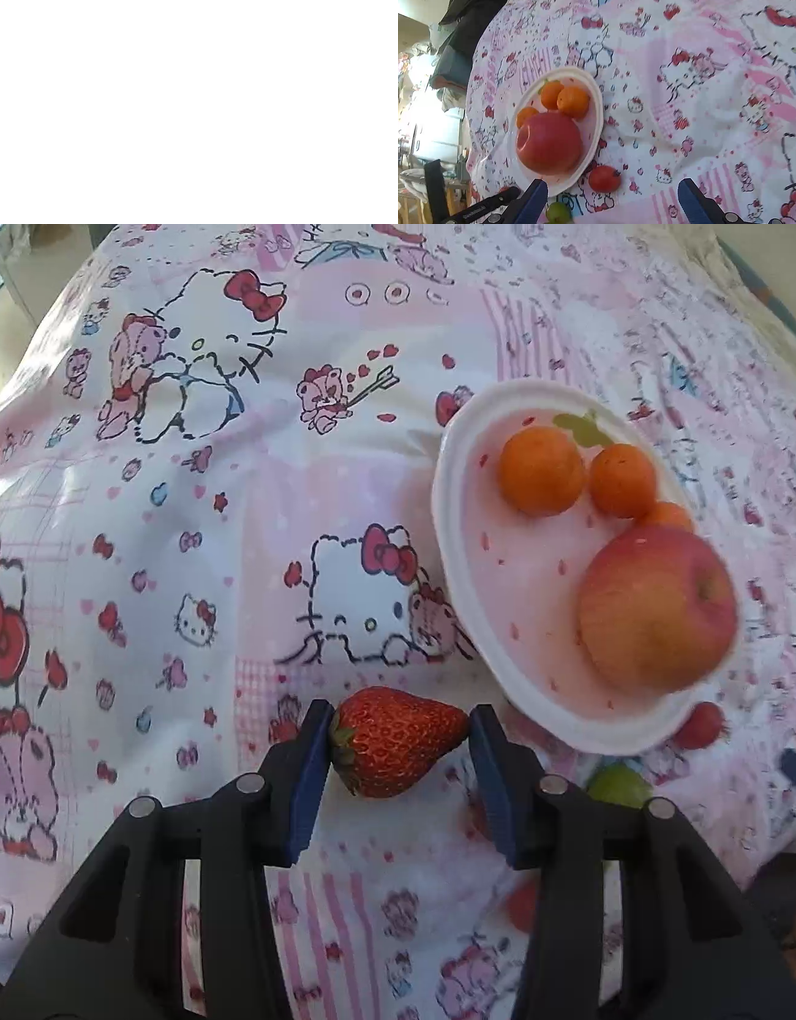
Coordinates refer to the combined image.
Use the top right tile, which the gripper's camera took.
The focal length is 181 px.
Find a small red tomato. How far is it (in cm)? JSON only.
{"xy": [604, 178], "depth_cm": 18.3}
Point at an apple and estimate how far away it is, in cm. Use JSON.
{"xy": [549, 142], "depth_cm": 19.2}
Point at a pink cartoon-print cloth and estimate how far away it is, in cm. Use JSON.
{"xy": [707, 84], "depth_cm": 16.1}
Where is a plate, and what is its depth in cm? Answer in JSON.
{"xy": [598, 125], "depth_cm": 21.1}
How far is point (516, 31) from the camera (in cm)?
42.5
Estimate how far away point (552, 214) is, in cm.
19.7
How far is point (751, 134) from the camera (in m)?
0.132
